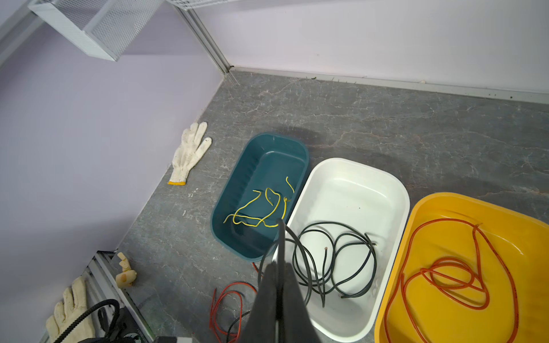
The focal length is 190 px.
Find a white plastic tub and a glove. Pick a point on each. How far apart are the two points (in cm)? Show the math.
White plastic tub: pixel (353, 194), depth ≈ 38.2 cm
Glove: pixel (189, 153), depth ≈ 61.3 cm
Offset in the image plane ≈ 44.1 cm
Depth offset = 61.3 − 38.2 = 23.1 cm
Straight-line distance = √(offset in the image plane² + depth offset²) = √(44.1² + 23.1²) = 49.8 cm
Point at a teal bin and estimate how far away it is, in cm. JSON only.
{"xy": [273, 157], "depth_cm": 48.7}
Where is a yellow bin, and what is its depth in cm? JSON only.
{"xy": [466, 304], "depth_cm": 26.3}
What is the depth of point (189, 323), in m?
0.41
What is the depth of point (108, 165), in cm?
54.2
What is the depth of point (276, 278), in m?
0.08
